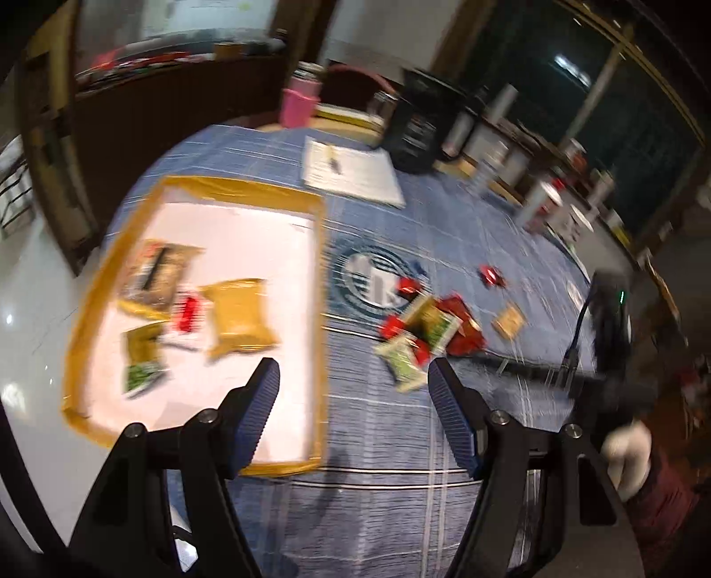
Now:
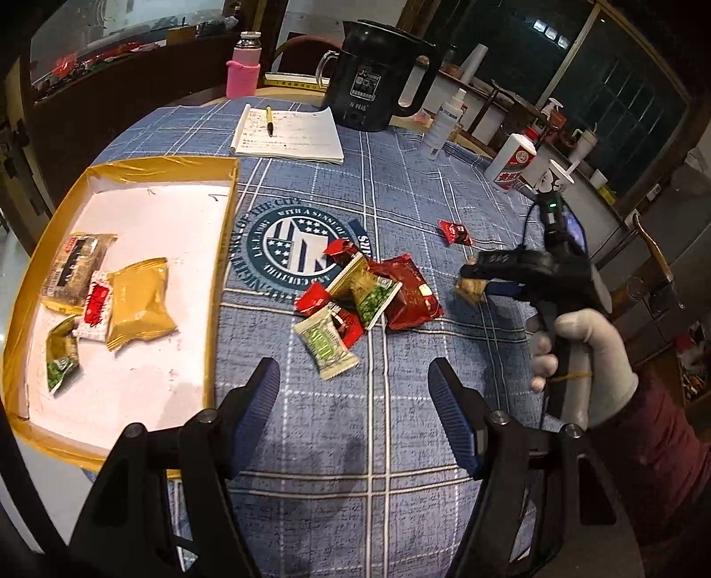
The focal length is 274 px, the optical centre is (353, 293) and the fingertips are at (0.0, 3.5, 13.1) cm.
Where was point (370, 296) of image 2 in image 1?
[436, 327]
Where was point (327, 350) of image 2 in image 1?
[404, 369]
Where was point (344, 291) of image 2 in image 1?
[415, 321]
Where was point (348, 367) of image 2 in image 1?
[420, 383]
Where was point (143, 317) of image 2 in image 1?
[246, 332]
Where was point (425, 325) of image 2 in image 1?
[474, 354]
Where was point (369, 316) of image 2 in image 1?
[434, 343]
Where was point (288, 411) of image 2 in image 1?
[372, 417]
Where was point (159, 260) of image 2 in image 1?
[256, 281]
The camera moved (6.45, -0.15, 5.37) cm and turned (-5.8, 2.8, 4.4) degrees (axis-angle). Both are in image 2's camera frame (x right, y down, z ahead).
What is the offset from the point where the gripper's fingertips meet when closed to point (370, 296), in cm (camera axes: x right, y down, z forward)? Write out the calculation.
Same point in image 1: (436, 327)
Lens distortion: too large to triangulate
Depth by eye ~ 24.0 cm
Right of the camera = (x - centre x) * depth / focal length = (370 - 353) * 24.0 / 274 = 1.5 cm
Down from the camera = (y - centre y) * depth / focal length = (296 - 293) * 24.0 / 274 = 0.3 cm
From the fingertips = (right, down, depth) - fingertips = (1.5, 0.3, 24.0) - (0.0, 3.5, 13.1) = (1.5, -3.2, 10.9) cm
Between the fingers? no
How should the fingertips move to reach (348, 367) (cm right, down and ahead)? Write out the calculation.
Same point in image 1: (420, 383)
Lens distortion: too large to triangulate
Depth by eye ~ 21.7 cm
Right of the camera = (x - centre x) * depth / focal length = (348 - 353) * 21.7 / 274 = -0.4 cm
Down from the camera = (y - centre y) * depth / focal length = (367 - 293) * 21.7 / 274 = 5.9 cm
From the fingertips = (right, down, depth) - fingertips = (-0.4, 5.9, 21.7) - (0.0, 3.5, 13.1) = (-0.4, 2.4, 8.6) cm
Between the fingers? no
